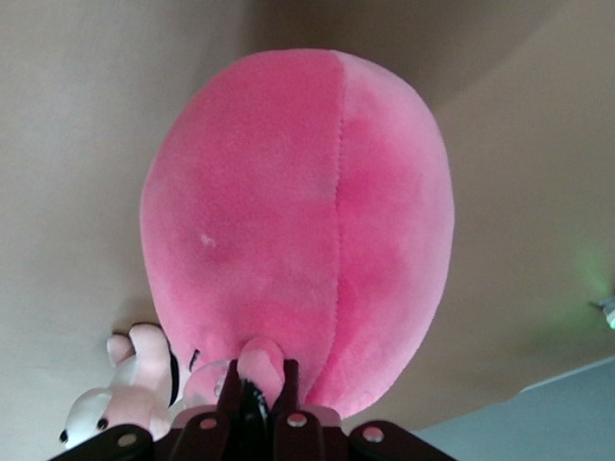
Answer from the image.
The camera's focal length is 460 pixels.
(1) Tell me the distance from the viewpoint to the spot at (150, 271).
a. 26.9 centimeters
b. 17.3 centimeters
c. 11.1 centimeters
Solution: b.
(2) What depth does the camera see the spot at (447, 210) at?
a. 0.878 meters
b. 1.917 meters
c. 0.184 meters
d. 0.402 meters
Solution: c.
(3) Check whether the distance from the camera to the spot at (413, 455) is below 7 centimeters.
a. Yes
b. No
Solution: b.
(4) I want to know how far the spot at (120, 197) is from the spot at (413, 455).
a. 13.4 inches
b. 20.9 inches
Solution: a.
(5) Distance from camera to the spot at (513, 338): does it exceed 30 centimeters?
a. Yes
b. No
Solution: a.
